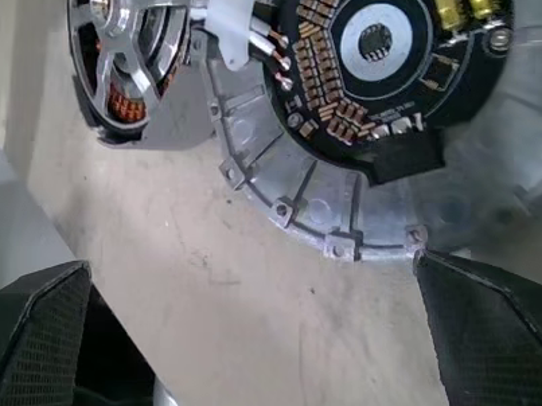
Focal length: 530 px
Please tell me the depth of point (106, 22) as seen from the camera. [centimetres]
17.8 cm.
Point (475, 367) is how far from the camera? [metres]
0.085 m.
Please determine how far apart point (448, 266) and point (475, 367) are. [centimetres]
1.6 cm.
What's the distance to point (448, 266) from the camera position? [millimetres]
91 mm.
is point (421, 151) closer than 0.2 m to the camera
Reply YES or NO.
YES.
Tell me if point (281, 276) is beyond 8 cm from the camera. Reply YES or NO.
YES.
